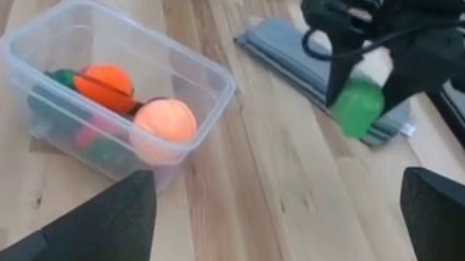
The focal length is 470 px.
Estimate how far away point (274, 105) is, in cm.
55.3
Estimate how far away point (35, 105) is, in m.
0.37
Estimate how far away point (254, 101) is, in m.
0.55
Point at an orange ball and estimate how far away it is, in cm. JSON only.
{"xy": [101, 81], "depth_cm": 37.7}
